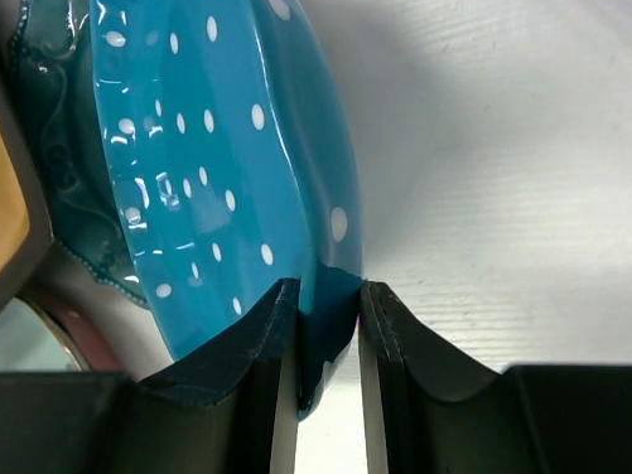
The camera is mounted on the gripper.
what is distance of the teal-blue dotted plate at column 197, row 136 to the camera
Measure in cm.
Roughly 20.1cm.
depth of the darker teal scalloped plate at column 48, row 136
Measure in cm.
Roughly 28.4cm.
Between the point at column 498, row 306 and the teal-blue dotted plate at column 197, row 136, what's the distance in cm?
Roughly 14.9cm.
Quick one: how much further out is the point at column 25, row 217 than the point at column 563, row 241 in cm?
Roughly 5.1cm.
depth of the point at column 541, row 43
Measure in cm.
Roughly 18.7cm.
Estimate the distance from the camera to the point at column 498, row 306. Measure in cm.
Roughly 22.0cm.
